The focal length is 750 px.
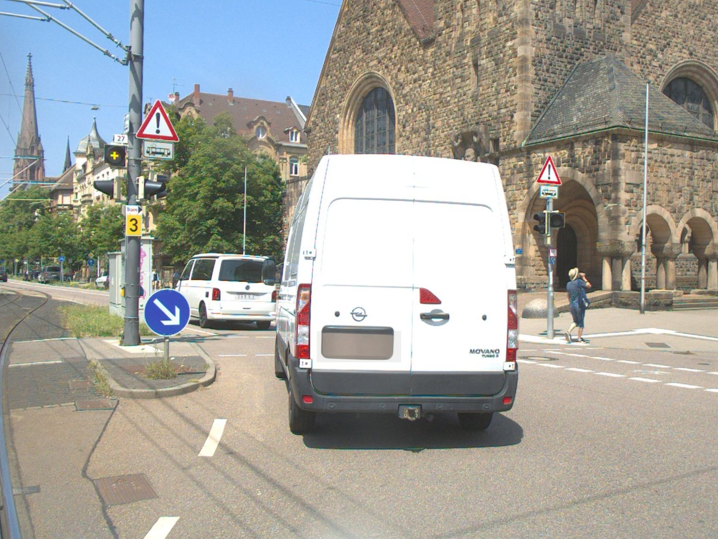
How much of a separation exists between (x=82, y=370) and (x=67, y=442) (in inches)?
179

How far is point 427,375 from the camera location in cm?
622

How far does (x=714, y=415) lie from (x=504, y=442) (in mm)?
3331

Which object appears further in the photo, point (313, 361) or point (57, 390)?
point (57, 390)

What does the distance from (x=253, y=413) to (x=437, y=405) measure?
2.61 m

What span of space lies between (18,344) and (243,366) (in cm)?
553

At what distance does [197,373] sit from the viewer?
33.2ft

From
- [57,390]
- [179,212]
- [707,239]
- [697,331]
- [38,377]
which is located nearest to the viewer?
[57,390]

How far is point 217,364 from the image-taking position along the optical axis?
11697 millimetres

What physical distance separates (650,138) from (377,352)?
27.1 m

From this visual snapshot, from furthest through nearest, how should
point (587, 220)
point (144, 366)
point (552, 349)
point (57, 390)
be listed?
point (587, 220), point (552, 349), point (144, 366), point (57, 390)

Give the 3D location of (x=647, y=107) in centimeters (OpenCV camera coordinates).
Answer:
(1019, -544, 2648)

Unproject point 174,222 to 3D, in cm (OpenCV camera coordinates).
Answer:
(-1356, -330, 5555)

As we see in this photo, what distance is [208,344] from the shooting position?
15.2 m

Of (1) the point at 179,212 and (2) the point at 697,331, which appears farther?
(1) the point at 179,212

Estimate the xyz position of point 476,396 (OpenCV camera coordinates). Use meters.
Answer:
(0.98, 1.01, 6.27)

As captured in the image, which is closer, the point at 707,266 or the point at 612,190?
the point at 612,190

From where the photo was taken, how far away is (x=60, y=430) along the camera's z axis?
7.10 m

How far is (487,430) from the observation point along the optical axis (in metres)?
6.76

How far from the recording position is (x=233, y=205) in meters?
52.2

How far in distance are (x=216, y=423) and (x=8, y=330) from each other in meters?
13.0

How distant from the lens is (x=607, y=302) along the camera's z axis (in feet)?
95.3

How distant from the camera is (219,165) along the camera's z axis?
5301 centimetres
